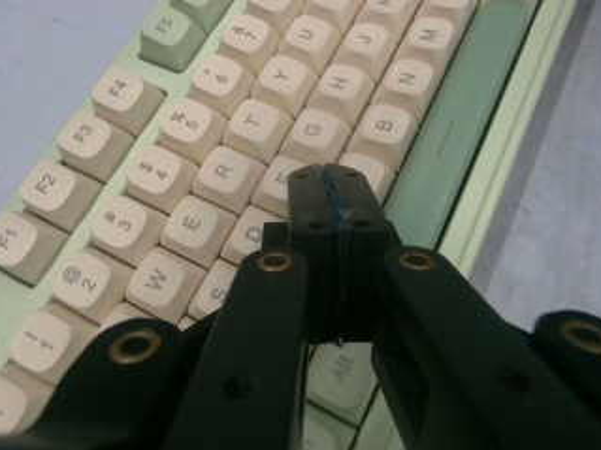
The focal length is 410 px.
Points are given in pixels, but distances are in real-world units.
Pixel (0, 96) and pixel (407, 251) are twenty-one centimetres apart.
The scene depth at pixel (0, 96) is twenty centimetres.
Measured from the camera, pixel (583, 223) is thirteen centimetres away.
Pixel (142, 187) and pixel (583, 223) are fourteen centimetres apart.
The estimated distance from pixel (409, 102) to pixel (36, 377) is thirteen centimetres.
